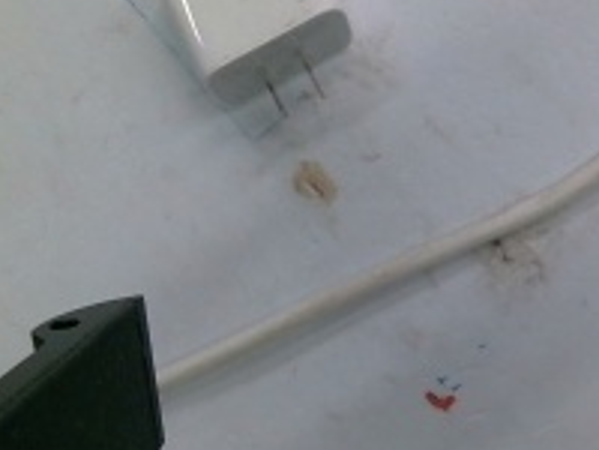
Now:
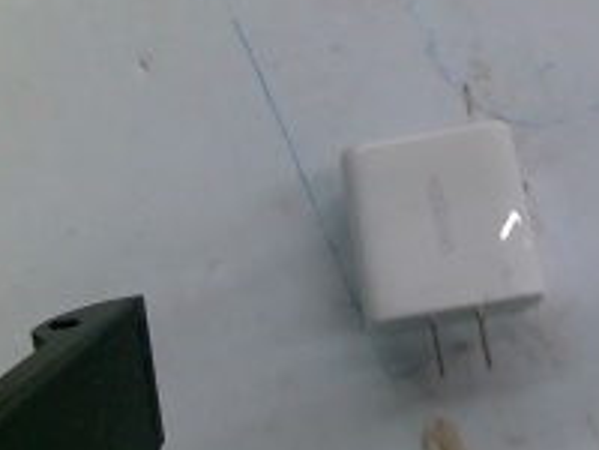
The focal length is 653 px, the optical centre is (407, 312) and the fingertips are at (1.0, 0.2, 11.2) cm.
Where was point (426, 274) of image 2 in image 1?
[234, 22]
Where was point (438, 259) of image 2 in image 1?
[241, 6]
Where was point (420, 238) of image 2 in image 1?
out of view
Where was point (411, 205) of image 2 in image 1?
out of view
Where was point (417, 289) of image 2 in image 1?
[231, 37]
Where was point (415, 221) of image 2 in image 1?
out of view
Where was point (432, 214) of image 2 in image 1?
out of view
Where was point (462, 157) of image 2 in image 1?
out of view
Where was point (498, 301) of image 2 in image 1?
[304, 27]
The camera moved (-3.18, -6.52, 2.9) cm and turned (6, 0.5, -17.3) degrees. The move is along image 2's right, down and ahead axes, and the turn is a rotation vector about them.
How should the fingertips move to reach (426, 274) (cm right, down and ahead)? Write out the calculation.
Same point in image 1: (234, 22)
Lens distortion: small
With the camera's turn undone = (234, 22) rotated by (-6, -0.5, 17.3) degrees = (316, 62)
Disparity in y = 62 − 274 = -212 px
Pixels from centre = 62 − 312 = -250 px
Depth = (focal length × move down − pixels from centre × move ahead) ÷ disparity = (653 × (-6.52) − (-250) × 2.9) ÷ (-212) = (-4257.56 − (-725)) ÷ (-212) = -3532.56 ÷ (-212) = 16.7 cm
Right of the camera = (x − centre x) × depth ÷ focal length = (426 − 407) × 16.7 ÷ 653 = 0.5 cm
Down from the camera = (y − centre y) × depth ÷ focal length = (274 − 312) × 16.7 ÷ 653 = -1.0 cm
Offset = (right, down, depth) − fingertips = (0.5, -1.0, 16.7) − (1.0, 0.2, 11.2) = (-0.5, -1.2, 5.5) cm
Between the fingers? no
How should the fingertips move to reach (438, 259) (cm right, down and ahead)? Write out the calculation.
Same point in image 1: (241, 6)
Lens distortion: small
With the camera's turn undone = (241, 6) rotated by (-6, -0.5, 17.3) degrees = (327, 50)
Disparity in y = 50 − 259 = -209 px
Pixels from centre = 50 − 312 = -262 px
Depth = (focal length × move down − pixels from centre × move ahead) ÷ disparity = (653 × (-6.52) − (-262) × 2.9) ÷ (-209) = (-4257.56 − (-759.8)) ÷ (-209) = -3497.76 ÷ (-209) = 16.7 cm
Right of the camera = (x − centre x) × depth ÷ focal length = (438 − 407) × 16.7 ÷ 653 = 0.8 cm
Down from the camera = (y − centre y) × depth ÷ focal length = (259 − 312) × 16.7 ÷ 653 = -1.4 cm
Offset = (right, down, depth) − fingertips = (0.8, -1.4, 16.7) − (1.0, 0.2, 11.2) = (-0.2, -1.6, 5.5) cm
Between the fingers? no
